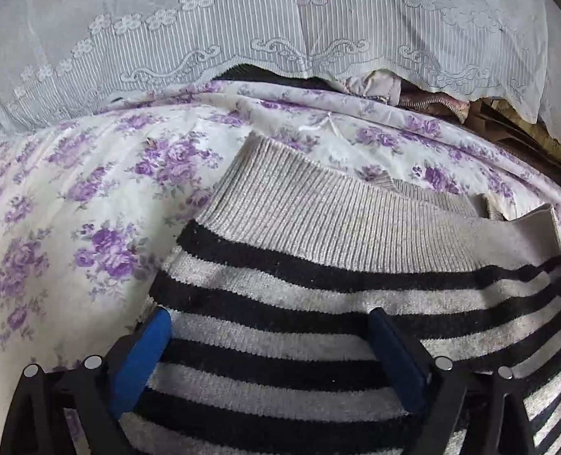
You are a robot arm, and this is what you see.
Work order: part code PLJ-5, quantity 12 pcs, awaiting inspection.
**Based on this photo, what's the distance between the floral bedsheet seen at (67, 220) and the surface at (182, 374) (cm)? Use a full sentence.**
A string stretched from the floral bedsheet seen at (67, 220) to the surface at (182, 374) would measure 14.6 centimetres.

**What depth would a depth sensor at the camera report for the surface at (182, 374) (cm)? Use a full sentence.**
The depth of the surface at (182, 374) is 8.8 centimetres.

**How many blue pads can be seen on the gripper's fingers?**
There are two blue pads.

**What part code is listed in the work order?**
The part code listed is PLJ-5.

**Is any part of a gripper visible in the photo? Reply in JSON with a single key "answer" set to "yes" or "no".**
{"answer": "yes"}

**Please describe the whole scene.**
A gripper with dark fingers reaches toward a grey and black striped knit garment lying on a white sheet with purple flowers. Behind it hangs a pale, embroidered sheer fabric, with some brown and dark cloth showing beneath its edge.

**Checking: how far is the floral bedsheet seen at (67, 220) from my camera right now (cm)? Use a full sentence.**
Looking through the camera, the floral bedsheet seen at (67, 220) is about 13.8 centimetres away.

